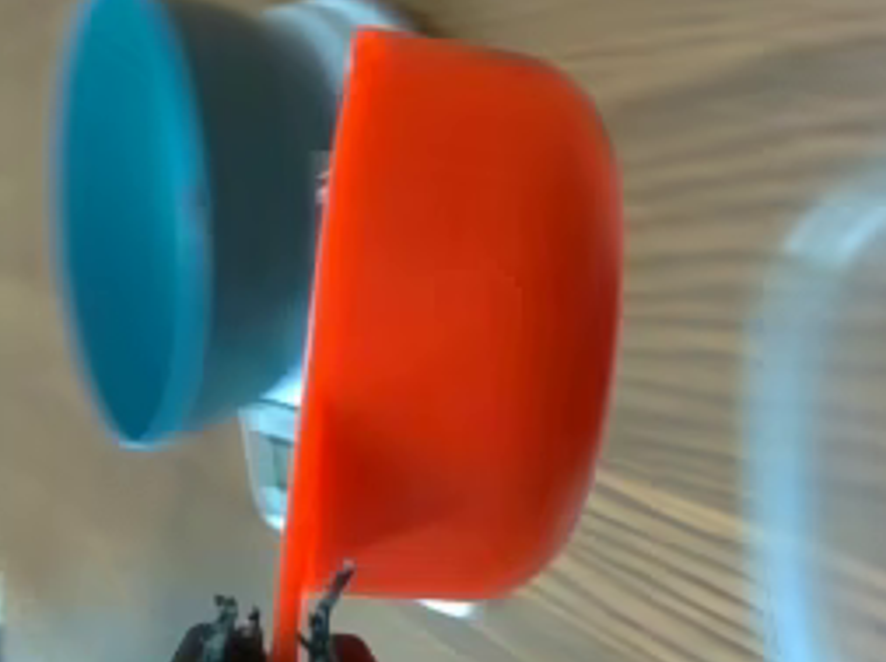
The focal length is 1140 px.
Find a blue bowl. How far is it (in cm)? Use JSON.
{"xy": [194, 99], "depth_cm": 33.9}
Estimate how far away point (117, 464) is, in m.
0.772
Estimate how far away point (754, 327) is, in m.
0.285
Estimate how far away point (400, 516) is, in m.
0.106
